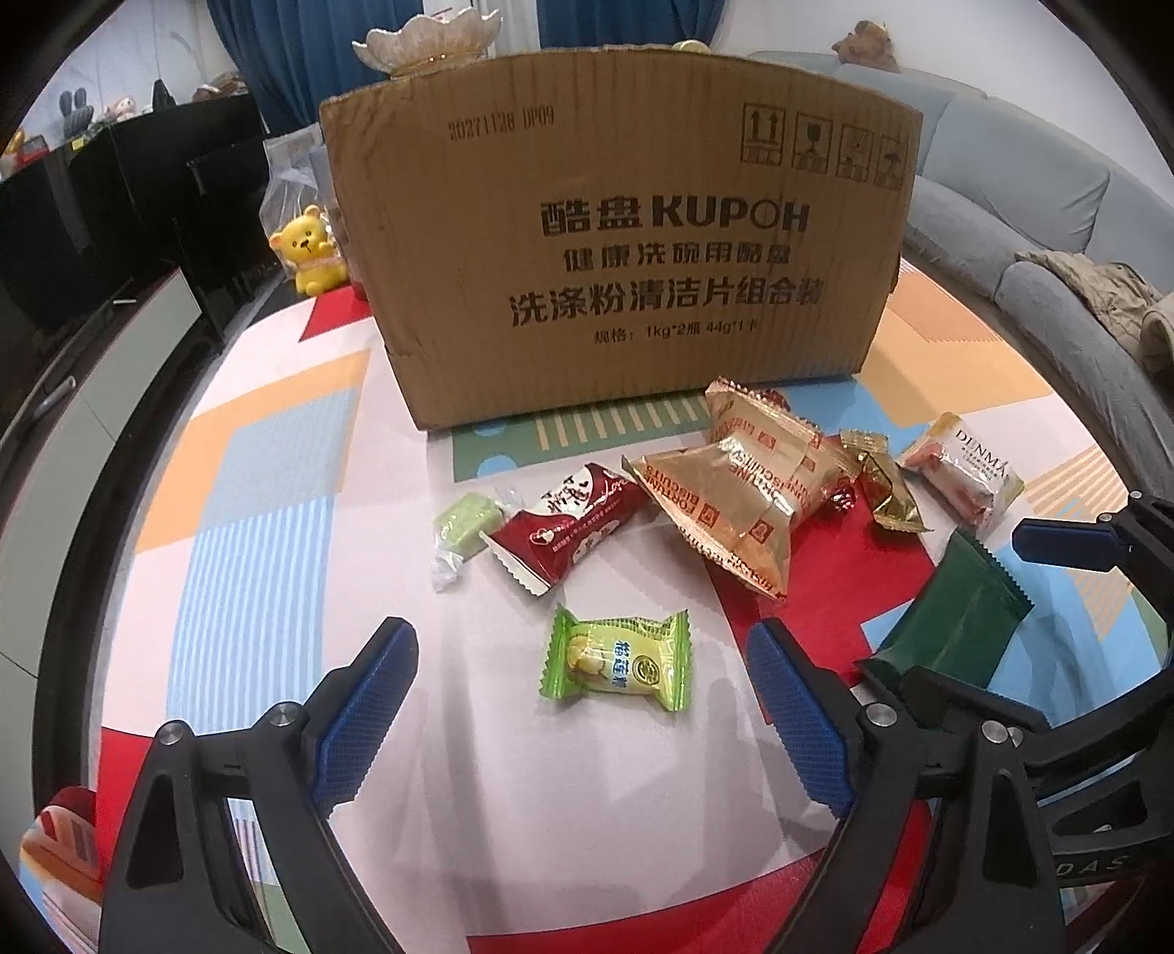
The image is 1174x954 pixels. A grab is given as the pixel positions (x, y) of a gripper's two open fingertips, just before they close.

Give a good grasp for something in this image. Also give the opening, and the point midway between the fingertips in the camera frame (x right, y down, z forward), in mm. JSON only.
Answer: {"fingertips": [[613, 731], [628, 591]], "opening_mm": 46, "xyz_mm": [12, 49, 132]}

